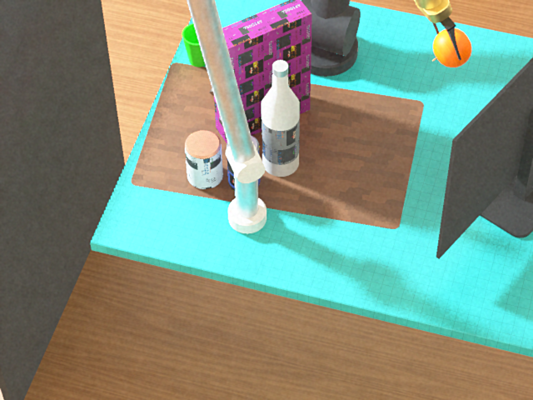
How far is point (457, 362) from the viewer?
377.7cm

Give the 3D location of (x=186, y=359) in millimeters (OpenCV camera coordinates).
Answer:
(-206, 414, 3791)

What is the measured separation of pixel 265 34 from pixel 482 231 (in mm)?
591

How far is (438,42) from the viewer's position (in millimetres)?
2770

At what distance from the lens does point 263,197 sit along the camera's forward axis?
301.0 centimetres

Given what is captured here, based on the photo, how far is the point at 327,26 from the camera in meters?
3.119

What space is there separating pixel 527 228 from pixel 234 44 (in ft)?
2.284

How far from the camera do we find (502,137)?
2735 mm

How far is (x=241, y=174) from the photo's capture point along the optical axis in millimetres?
2798

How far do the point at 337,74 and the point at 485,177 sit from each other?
0.546 m

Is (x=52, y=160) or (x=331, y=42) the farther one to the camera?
(x=52, y=160)

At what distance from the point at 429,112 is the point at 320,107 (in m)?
0.235

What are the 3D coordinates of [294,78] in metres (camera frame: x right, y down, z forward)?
(0.058, -0.252, 3.040)

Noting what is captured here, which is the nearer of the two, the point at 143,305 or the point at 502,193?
the point at 502,193

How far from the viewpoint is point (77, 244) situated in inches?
152.30

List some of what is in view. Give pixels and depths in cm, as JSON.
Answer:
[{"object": "bottle", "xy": [281, 125], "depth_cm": 290.8}]

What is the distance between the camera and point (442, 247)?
2.802m

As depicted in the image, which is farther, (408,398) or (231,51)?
(408,398)
